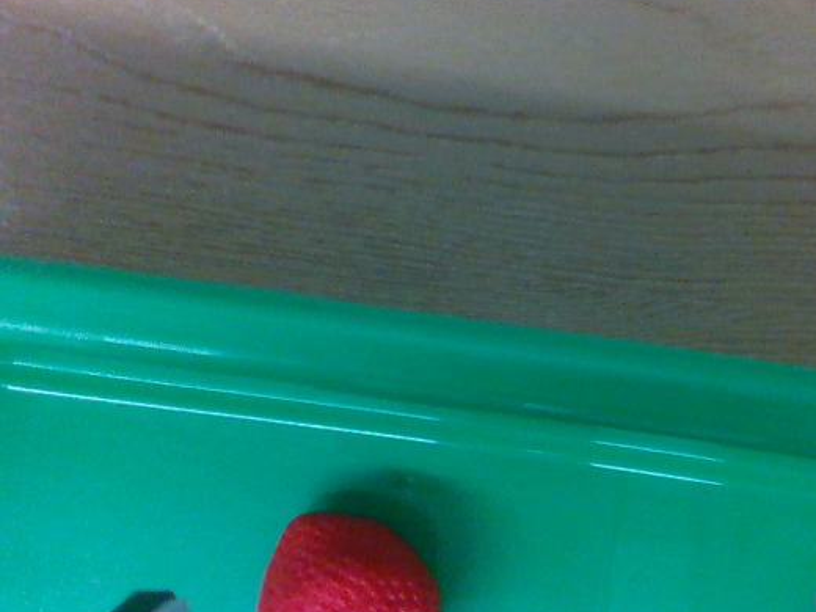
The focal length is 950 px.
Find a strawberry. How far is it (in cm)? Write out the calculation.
Position in the image: (349, 575)
Endpoints: (267, 570), (430, 570)
Span in pixels = 430 - 267 = 163 px
Actual span: about 4.1 cm
Depth = focal length * actual span / span in pixels = 950 * 4.1 / 163 = 23.9 cm
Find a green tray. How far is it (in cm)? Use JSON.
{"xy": [661, 402], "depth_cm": 14.4}
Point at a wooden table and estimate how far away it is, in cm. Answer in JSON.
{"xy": [502, 113], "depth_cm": 27.8}
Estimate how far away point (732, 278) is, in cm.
27.6
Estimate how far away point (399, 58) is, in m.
0.28
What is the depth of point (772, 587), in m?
0.27
